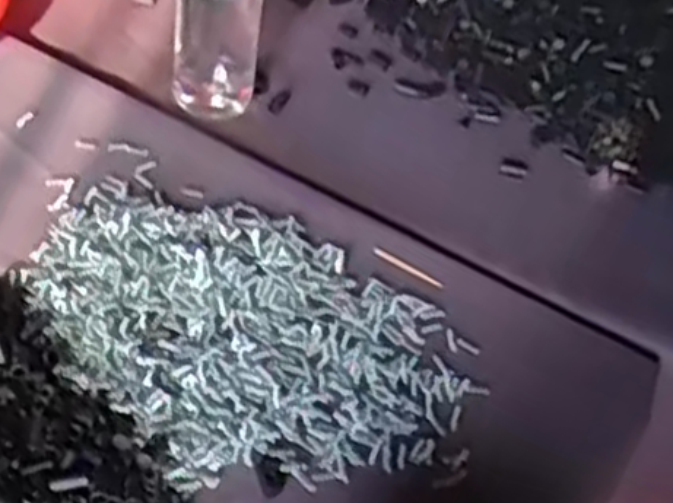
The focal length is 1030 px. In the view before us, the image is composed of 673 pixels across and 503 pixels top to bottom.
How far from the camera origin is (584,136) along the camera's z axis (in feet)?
2.513

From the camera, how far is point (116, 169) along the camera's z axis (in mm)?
659

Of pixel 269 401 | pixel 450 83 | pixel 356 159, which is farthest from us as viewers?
pixel 450 83

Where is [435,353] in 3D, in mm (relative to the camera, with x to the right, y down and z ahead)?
(55, 58, 585)

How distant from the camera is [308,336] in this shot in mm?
578

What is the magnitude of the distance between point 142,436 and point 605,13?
1.692ft

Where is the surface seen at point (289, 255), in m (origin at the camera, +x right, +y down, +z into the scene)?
(-0.028, 0.003, 0.621)

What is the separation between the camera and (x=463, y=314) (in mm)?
612

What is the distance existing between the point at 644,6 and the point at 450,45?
15.1cm

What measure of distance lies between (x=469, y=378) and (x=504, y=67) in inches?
12.72

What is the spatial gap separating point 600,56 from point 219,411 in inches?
16.93

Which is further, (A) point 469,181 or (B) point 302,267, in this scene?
(A) point 469,181

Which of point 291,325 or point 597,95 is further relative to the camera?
point 597,95

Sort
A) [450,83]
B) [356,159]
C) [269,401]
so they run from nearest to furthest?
[269,401] → [356,159] → [450,83]

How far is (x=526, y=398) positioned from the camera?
1.880 ft

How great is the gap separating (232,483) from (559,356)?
0.210 m

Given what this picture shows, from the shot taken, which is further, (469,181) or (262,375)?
(469,181)

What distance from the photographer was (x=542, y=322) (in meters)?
0.625

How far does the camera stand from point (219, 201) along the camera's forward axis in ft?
2.141

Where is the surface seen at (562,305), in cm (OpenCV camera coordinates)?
(13.6, 3.4, 64.9)

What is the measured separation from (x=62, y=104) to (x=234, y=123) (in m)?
0.123

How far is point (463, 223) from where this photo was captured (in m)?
0.699

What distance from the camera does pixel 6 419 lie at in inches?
18.83
